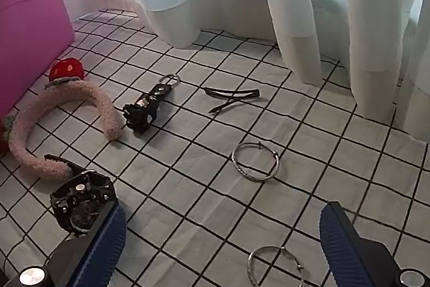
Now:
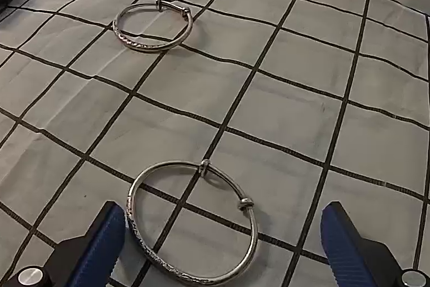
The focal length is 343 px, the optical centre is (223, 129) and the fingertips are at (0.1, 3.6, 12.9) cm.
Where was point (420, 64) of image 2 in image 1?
[410, 187]
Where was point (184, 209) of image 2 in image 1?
[272, 267]
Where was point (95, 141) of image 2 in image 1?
[230, 232]
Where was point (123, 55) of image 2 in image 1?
[241, 181]
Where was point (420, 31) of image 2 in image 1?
[417, 159]
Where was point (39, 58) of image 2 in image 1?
[189, 176]
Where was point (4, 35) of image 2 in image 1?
[158, 153]
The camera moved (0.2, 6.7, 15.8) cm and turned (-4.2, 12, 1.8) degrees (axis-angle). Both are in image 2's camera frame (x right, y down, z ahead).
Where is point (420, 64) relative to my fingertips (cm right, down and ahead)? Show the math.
In image 1: (410, 187)
Lens distortion: too large to triangulate
Estimated depth ≈ 17.7 cm
Right of the camera ≈ 11.7 cm
Down from the camera ≈ -3.9 cm
Offset = (right, down, depth) - fingertips = (11.7, -3.9, 17.7) - (0.1, 3.6, 12.9) = (11.6, -7.5, 4.8) cm
Between the fingers? no
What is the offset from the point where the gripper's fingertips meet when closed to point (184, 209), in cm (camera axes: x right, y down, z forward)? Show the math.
In image 1: (272, 267)
Lens distortion: too large to triangulate
Estimated depth ≈ 12.6 cm
Right of the camera = (x - centre x) * depth / focal length = (184 - 223) * 12.6 / 343 = -1.4 cm
Down from the camera = (y - centre y) * depth / focal length = (209 - 129) * 12.6 / 343 = 2.9 cm
Offset = (right, down, depth) - fingertips = (-1.4, 2.9, 12.6) - (0.1, 3.6, 12.9) = (-1.5, -0.7, -0.3) cm
Between the fingers? yes
